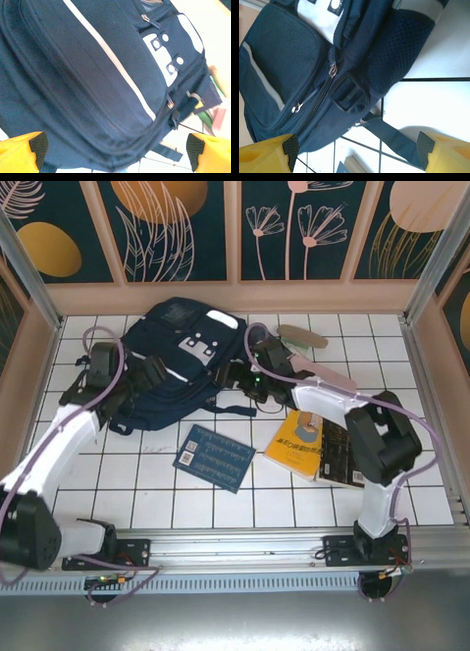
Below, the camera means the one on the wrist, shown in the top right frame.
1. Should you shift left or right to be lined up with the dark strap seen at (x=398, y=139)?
right
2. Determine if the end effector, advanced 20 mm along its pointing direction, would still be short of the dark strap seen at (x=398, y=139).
yes
